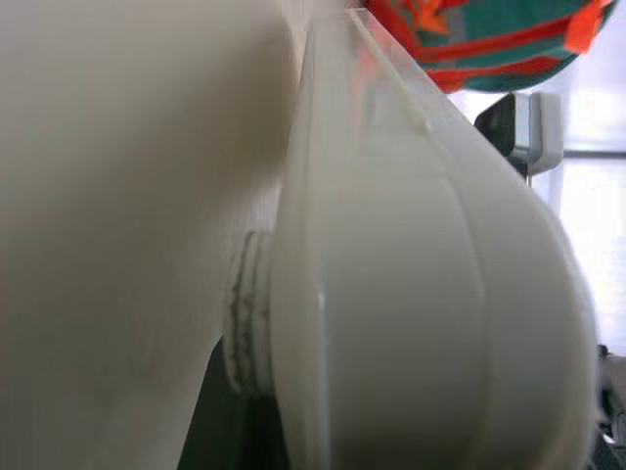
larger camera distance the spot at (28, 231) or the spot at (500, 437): The spot at (28, 231)
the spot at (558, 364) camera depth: 50mm
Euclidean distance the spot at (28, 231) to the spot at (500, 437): 88mm
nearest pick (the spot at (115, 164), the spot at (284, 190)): The spot at (284, 190)
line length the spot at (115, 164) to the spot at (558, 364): 96mm
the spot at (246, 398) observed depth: 62mm
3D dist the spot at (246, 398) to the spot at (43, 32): 77mm
